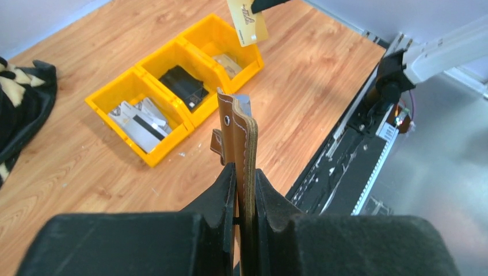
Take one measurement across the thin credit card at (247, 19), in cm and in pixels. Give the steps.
Actual size ~ 5.4 cm
Opposite edges: (234, 23), (262, 15)
Apparent size = sqrt((262 - 234)**2 + (23 - 15)**2) = 29 px
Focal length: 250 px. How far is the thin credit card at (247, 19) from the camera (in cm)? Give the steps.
Distance from the camera = focal length * actual size / apparent size = 250 * 5.4 / 29 = 46.6 cm
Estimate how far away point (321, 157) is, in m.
0.566
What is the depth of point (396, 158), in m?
0.585
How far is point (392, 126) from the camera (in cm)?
62.4
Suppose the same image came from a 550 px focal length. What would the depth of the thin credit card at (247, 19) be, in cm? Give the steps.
Distance from the camera = focal length * actual size / apparent size = 550 * 5.4 / 29 = 102.4 cm
